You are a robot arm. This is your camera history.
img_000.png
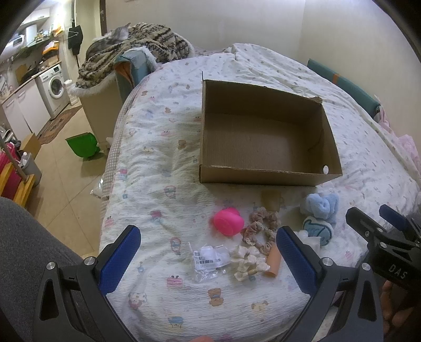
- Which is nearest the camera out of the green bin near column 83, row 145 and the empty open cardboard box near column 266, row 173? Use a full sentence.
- Out of the green bin near column 83, row 145 and the empty open cardboard box near column 266, row 173, closest to the camera is the empty open cardboard box.
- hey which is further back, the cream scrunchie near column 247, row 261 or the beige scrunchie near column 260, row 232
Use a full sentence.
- Of the cream scrunchie near column 247, row 261 and the beige scrunchie near column 260, row 232, the one with the larger depth is the beige scrunchie.
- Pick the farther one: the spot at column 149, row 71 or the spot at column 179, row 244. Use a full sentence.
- In this photo, of the spot at column 149, row 71 and the spot at column 179, row 244, the more distant one is the spot at column 149, row 71.
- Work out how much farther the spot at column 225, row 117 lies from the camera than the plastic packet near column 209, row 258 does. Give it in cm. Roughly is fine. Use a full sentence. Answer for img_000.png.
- The range offset of the spot at column 225, row 117 beyond the plastic packet near column 209, row 258 is 16 centimeters.
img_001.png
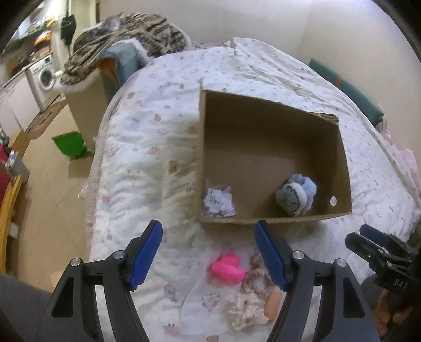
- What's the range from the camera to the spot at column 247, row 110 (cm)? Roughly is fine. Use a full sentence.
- The distance between the camera and the spot at column 247, row 110 comes out to 25 centimeters.
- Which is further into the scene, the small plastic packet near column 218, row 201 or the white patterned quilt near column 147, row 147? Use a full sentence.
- Between the small plastic packet near column 218, row 201 and the white patterned quilt near column 147, row 147, the greater distance from the camera belongs to the white patterned quilt.
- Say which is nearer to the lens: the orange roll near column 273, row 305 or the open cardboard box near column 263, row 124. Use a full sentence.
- Out of the orange roll near column 273, row 305 and the open cardboard box near column 263, row 124, closest to the camera is the orange roll.
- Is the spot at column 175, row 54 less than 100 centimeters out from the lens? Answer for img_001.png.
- Yes
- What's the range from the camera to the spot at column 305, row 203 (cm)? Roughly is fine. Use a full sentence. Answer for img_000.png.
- The z-distance from the camera to the spot at column 305, row 203 is 24 centimeters.
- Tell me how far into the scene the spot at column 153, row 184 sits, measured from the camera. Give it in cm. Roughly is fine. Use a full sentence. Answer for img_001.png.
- Measured from the camera, the spot at column 153, row 184 is 29 centimeters away.
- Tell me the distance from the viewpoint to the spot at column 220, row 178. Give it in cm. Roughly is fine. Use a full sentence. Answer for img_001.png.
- The camera is separated from the spot at column 220, row 178 by 29 centimeters.
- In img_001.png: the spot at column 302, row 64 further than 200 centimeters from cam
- No
